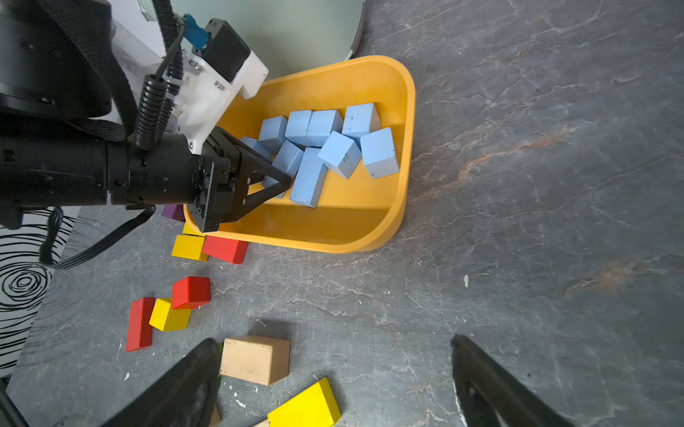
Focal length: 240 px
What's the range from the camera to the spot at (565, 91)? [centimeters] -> Close to 19.7 centimeters.
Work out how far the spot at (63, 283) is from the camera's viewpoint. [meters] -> It's roughly 0.475 meters from the lens.
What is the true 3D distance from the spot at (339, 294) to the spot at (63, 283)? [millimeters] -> It comes to 600 millimeters.
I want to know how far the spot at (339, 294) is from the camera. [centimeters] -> I'd estimate 23.1 centimeters.
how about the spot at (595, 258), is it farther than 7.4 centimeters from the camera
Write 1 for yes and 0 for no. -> 1
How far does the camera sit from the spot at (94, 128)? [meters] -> It's about 0.153 meters away.
